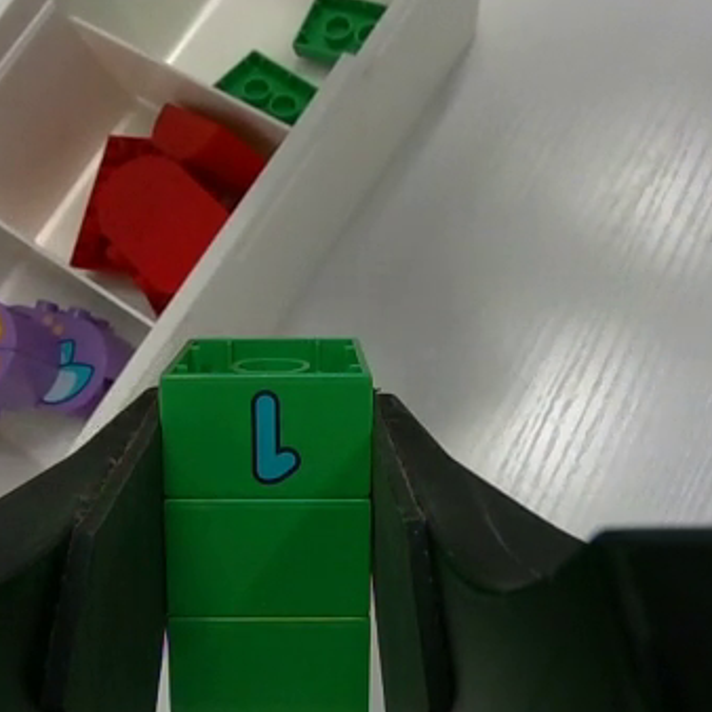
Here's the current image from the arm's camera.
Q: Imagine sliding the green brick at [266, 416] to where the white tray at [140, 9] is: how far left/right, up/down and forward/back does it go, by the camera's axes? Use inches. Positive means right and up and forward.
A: (-2.8, 6.0, 9.9)
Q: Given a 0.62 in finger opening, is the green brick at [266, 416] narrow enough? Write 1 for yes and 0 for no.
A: 0
